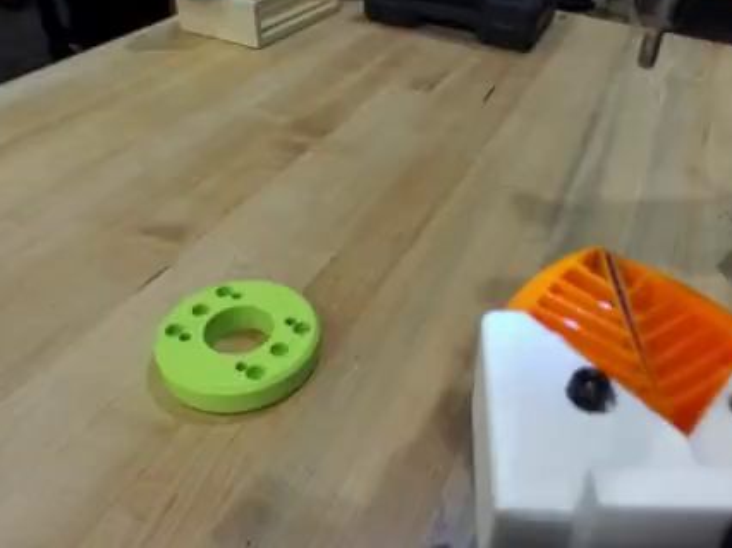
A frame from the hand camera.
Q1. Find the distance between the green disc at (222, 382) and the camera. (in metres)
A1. 0.324 metres

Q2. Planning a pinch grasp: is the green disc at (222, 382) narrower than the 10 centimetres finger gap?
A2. Yes

